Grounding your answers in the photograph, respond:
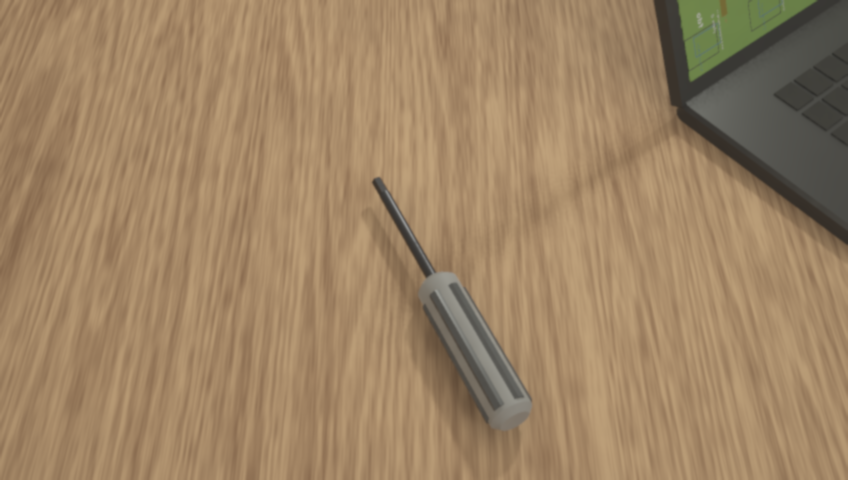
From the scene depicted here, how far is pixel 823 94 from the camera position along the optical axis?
0.520 meters

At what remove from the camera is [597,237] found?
462mm

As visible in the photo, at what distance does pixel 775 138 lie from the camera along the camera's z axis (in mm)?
496

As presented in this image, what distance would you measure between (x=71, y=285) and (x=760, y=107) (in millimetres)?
369

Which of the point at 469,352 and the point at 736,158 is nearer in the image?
the point at 469,352

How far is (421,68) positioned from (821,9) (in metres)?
0.249

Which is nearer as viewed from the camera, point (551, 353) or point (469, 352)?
point (469, 352)

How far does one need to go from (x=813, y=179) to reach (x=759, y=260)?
58 millimetres

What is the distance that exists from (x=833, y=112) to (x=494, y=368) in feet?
0.857

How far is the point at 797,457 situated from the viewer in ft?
1.298

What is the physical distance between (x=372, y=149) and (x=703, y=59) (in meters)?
0.189

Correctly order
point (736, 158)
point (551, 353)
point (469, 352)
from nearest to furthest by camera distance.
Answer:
point (469, 352), point (551, 353), point (736, 158)

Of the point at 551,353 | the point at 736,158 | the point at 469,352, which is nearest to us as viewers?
the point at 469,352

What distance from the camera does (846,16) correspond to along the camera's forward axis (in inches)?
22.22

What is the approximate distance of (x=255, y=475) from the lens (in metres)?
0.376

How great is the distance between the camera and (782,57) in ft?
1.762

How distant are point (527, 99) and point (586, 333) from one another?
15.4 centimetres

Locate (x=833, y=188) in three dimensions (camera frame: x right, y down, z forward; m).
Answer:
(0.210, -0.026, 0.476)

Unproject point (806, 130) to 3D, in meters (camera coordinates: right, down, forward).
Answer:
(0.207, -0.059, 0.501)

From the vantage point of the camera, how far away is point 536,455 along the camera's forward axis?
0.389 m

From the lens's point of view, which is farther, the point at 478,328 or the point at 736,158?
the point at 736,158

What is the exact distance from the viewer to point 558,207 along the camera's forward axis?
0.473 m

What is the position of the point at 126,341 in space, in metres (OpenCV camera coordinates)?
(-0.131, 0.045, 0.410)
